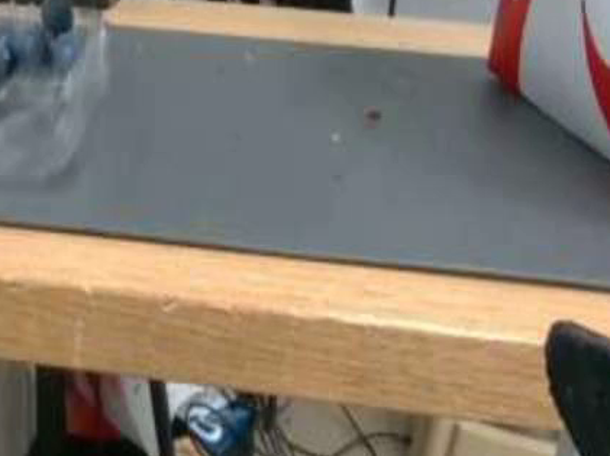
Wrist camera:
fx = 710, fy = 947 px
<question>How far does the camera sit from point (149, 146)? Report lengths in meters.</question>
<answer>Around 0.32 m.</answer>
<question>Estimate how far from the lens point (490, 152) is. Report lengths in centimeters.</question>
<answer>Close to 37 cm.</answer>
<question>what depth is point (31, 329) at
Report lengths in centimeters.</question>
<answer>Estimated at 20 cm.</answer>
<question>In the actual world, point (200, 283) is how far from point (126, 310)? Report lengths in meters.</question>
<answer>Approximately 0.02 m.</answer>
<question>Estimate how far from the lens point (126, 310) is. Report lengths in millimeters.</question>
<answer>Estimated at 202 mm.</answer>
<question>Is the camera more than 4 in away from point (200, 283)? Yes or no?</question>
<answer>Yes</answer>
